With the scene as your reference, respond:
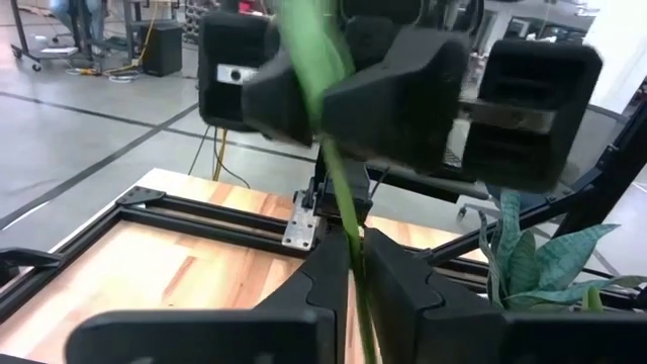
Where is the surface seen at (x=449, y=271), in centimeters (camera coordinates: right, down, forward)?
(21.6, 15.2, 57.3)

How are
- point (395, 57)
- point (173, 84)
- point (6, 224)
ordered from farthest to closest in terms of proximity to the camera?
point (173, 84), point (6, 224), point (395, 57)

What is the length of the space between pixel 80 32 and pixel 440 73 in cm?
476.9

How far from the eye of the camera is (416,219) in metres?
2.10

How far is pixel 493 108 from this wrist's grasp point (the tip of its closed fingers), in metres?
0.09

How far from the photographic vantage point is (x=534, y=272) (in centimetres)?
37.5

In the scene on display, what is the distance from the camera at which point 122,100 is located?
3.25 meters

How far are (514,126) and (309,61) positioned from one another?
0.316 ft

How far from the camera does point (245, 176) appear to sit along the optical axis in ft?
7.99

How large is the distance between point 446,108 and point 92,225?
0.57 meters

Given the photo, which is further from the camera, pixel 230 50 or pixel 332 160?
pixel 230 50

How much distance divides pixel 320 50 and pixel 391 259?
64mm

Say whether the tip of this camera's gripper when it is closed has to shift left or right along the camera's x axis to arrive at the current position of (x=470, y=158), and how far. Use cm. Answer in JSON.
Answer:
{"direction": "right", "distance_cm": 5.7}

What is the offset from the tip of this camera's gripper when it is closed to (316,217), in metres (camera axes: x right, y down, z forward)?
(-0.028, 0.043, 0.509)

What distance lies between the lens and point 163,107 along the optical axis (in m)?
3.30

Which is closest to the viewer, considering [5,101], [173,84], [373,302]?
[373,302]

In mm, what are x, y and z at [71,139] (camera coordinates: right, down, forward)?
(-1926, -346, 2445)

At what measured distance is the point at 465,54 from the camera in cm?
12.6

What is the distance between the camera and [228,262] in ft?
1.71

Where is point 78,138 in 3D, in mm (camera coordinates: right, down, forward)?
(-1898, -359, 2478)

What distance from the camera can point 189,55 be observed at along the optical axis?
454.9cm

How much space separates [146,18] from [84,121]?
1884 millimetres

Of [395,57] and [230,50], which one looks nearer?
[395,57]

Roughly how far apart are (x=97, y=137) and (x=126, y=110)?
605 millimetres

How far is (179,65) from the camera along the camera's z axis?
13.800 ft

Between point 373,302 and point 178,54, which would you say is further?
point 178,54

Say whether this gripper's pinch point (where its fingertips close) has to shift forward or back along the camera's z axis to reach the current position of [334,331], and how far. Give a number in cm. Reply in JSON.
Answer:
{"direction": "back", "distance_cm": 7.0}
